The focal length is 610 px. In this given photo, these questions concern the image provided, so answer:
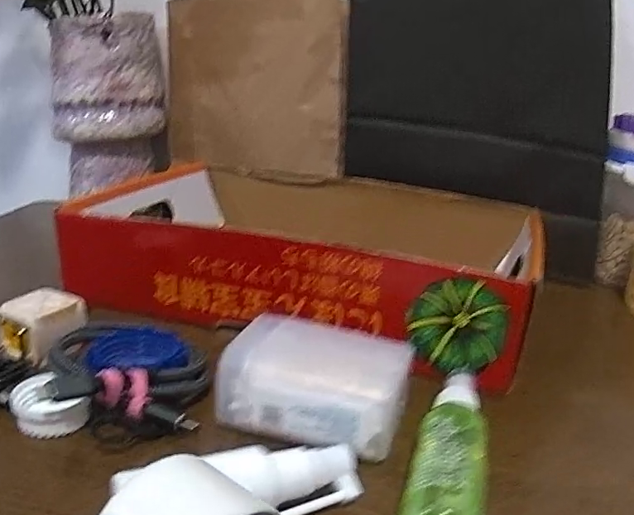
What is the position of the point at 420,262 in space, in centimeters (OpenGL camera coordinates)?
(5.8, -0.2, -34.1)

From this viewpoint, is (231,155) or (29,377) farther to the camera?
(231,155)

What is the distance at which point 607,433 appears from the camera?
12.49 inches

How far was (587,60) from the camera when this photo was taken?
521 mm

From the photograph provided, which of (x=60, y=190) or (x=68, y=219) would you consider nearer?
(x=68, y=219)

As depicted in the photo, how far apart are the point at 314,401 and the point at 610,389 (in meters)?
0.224

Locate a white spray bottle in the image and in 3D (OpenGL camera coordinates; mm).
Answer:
(270, 469), at (-17, -81, -227)

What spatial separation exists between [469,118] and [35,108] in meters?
0.584

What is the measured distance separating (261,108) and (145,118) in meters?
0.131

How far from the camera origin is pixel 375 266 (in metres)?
0.351

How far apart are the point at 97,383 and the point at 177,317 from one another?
5.50 inches

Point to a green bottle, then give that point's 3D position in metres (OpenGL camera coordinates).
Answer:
(444, 485), at (0.050, -0.083, -0.218)

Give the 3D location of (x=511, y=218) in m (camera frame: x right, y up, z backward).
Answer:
(0.175, 0.040, -0.537)

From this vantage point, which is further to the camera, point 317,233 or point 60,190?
point 60,190

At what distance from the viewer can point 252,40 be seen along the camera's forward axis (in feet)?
2.118

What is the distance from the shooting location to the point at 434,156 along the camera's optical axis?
584 mm

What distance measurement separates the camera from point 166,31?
68.8cm

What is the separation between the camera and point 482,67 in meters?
0.553

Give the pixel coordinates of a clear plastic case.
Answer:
(315, 390)

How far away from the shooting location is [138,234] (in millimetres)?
400
